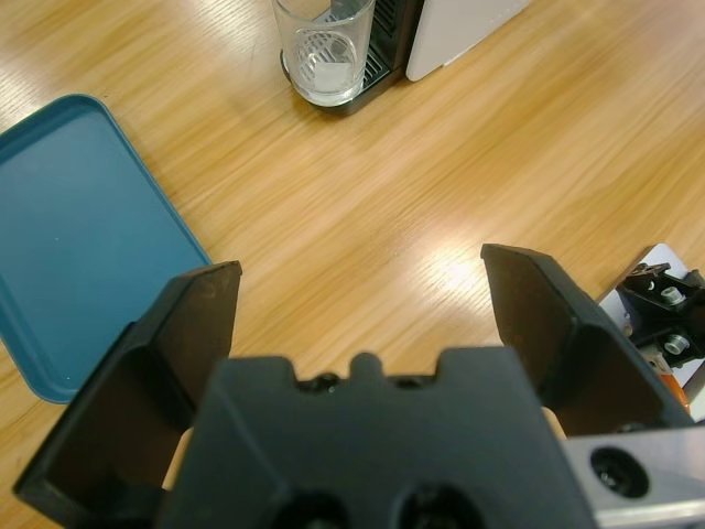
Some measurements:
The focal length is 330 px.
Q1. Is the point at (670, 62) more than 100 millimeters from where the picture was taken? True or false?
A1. true

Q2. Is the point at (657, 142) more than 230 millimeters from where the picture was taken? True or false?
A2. true

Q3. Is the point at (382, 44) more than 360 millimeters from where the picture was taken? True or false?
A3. false

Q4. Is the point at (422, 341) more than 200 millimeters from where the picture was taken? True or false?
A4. true

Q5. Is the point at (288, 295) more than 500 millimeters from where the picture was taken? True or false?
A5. false

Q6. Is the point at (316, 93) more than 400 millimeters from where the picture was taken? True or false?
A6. false

